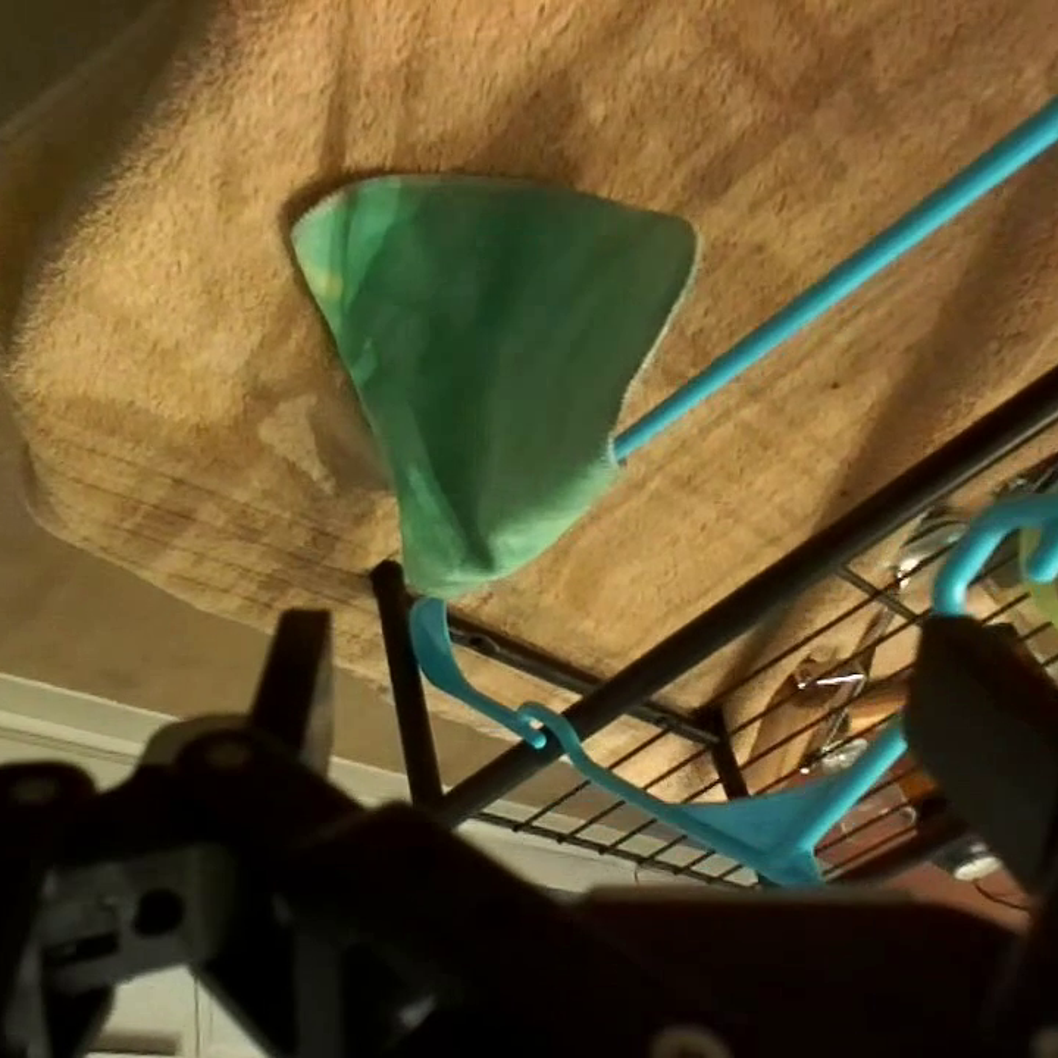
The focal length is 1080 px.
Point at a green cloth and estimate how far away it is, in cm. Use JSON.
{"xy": [494, 284], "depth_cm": 38.5}
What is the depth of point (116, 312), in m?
0.408
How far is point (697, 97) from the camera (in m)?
0.381
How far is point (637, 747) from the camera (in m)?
0.716
